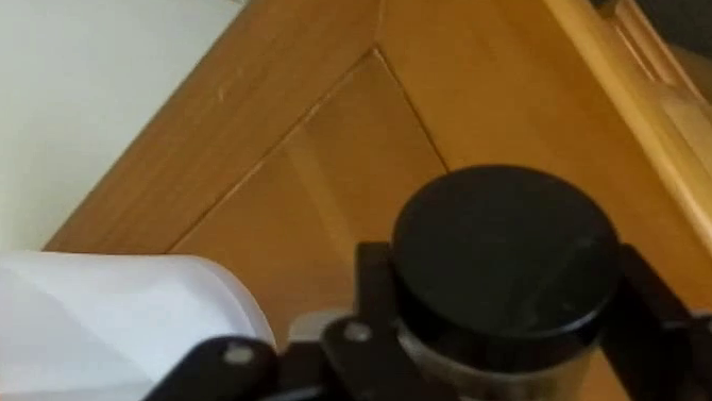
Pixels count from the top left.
which nearer the spot at pixel (90, 314) vs the spot at pixel (60, 238): The spot at pixel (90, 314)
the spot at pixel (80, 291) depth beyond the spot at pixel (230, 388): 0.267 meters
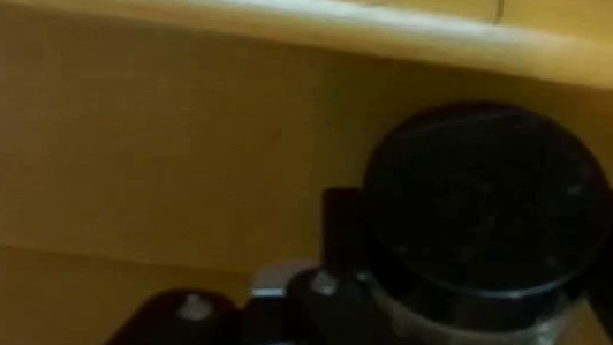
which nearer the spot at pixel (568, 99) vs the spot at pixel (243, 262): The spot at pixel (568, 99)
the spot at pixel (195, 174) depth beyond the spot at pixel (264, 14): 0.030 meters
